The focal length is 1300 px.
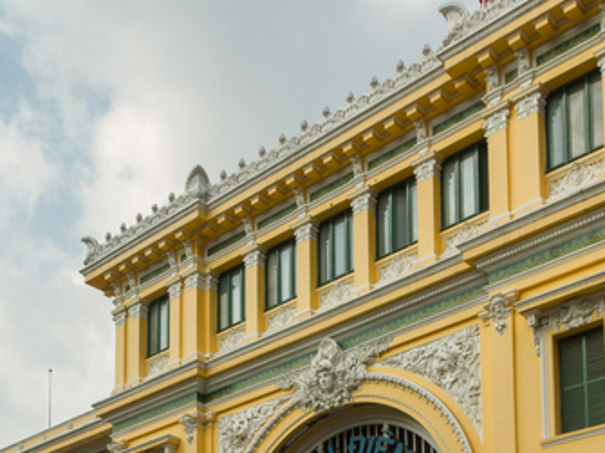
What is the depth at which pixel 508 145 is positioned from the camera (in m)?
27.3

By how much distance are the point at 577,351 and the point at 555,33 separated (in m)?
6.63

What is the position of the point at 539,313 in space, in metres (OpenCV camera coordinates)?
(4.54, 1.67, 25.08)

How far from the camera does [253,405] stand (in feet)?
105

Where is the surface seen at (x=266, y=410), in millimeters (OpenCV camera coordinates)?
(-878, 4479, 31485)

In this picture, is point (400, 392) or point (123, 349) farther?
point (123, 349)

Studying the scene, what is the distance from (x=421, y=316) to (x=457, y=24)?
6.42 meters

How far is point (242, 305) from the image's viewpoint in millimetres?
33907

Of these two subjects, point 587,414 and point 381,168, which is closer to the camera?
point 587,414

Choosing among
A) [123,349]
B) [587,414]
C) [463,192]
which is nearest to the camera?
[587,414]

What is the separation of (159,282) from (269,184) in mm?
5283

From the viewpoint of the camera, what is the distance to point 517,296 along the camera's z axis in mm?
25555

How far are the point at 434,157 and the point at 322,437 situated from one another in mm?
7015

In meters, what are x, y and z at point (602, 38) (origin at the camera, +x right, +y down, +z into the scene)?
(5.87, -3.67, 25.99)

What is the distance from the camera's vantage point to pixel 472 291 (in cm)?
2720

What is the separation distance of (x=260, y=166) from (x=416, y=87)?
220 inches

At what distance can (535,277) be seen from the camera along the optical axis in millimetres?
25351

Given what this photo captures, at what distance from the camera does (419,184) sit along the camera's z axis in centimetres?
2945

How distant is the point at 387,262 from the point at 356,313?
4.65ft

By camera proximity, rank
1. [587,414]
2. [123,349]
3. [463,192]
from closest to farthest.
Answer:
[587,414], [463,192], [123,349]

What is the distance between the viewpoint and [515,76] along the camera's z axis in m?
27.6

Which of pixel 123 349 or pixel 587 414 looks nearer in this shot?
pixel 587 414

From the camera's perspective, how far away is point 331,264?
104 ft
